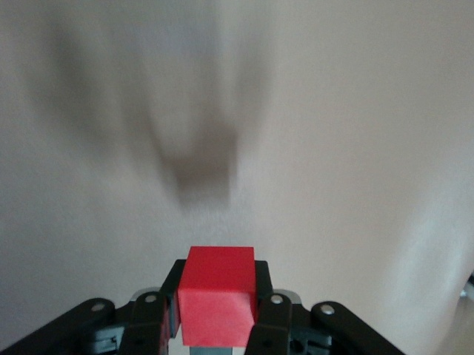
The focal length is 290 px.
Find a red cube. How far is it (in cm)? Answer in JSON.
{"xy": [218, 296], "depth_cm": 12.4}
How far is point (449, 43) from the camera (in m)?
0.18
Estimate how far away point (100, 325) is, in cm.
10.3
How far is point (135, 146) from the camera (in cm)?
17.8
